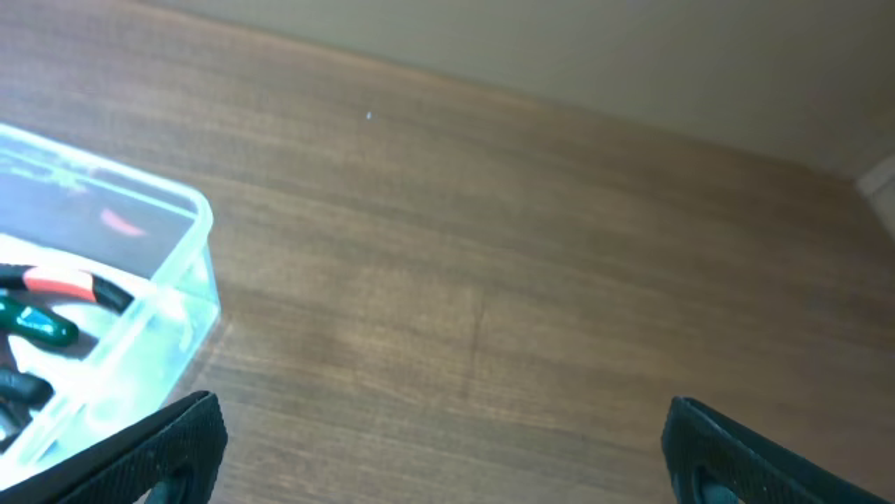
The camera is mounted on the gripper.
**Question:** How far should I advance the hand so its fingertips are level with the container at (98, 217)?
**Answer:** Roughly 6.9 in.

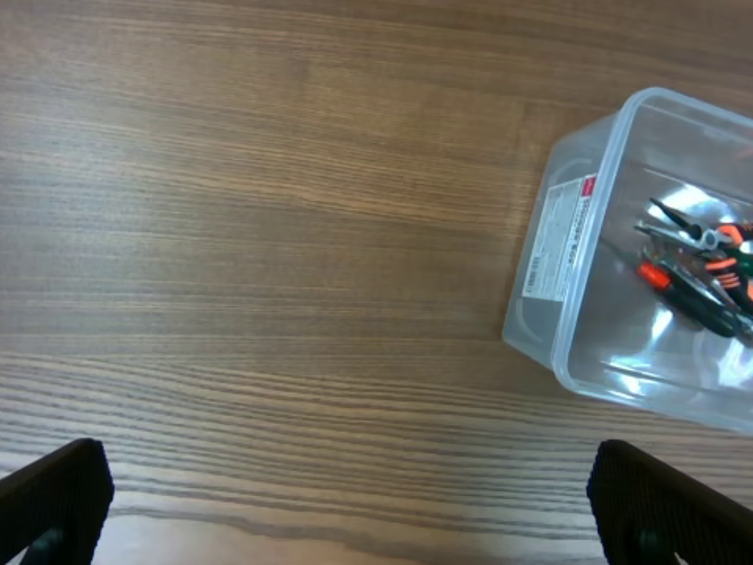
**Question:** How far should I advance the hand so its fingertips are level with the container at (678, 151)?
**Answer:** Roughly 12.3 in.

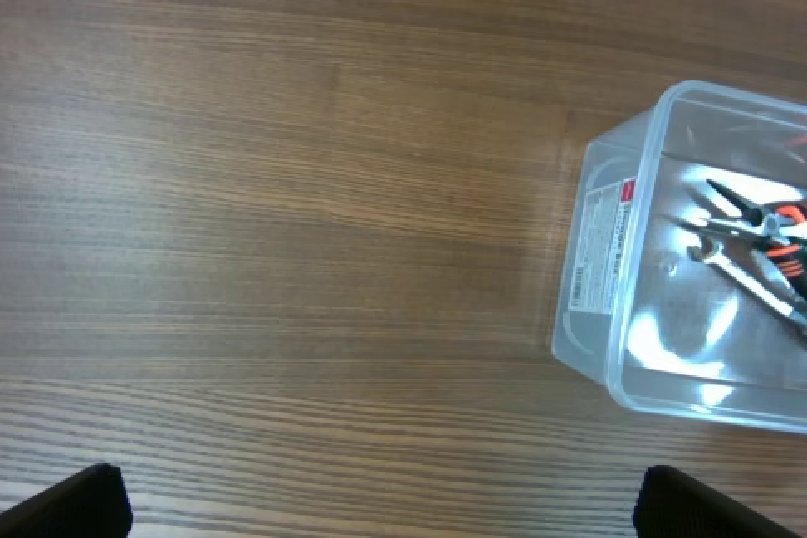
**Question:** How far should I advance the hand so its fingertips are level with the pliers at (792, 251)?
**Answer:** Roughly 12.1 in.

